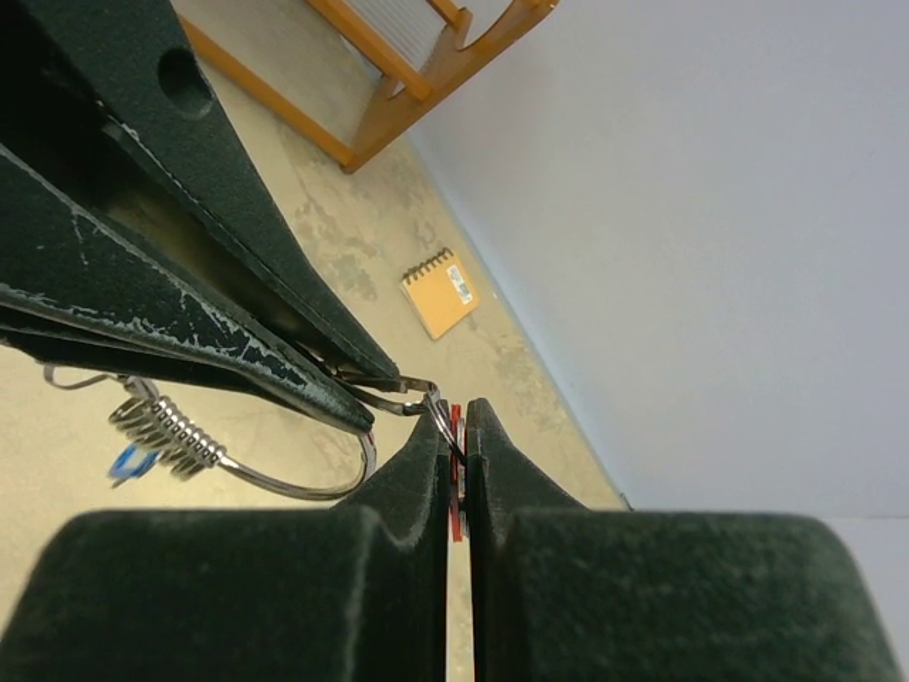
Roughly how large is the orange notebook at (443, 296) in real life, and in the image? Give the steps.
True size ≈ 8.2 cm
Endpoints: (423, 263), (458, 320)
Size in pixels = √((458 - 423)² + (320 - 263)²) = 67 px
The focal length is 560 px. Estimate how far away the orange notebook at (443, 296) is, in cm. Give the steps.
Depth = focal length · true size / size in pixels = 560 · 8.2 / 67 = 68.5 cm
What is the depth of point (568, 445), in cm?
81.5
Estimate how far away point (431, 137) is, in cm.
74.1
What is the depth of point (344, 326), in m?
0.12
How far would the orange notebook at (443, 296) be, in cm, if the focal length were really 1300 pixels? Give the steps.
Depth = focal length · true size / size in pixels = 1300 · 8.2 / 67 = 159.1 cm
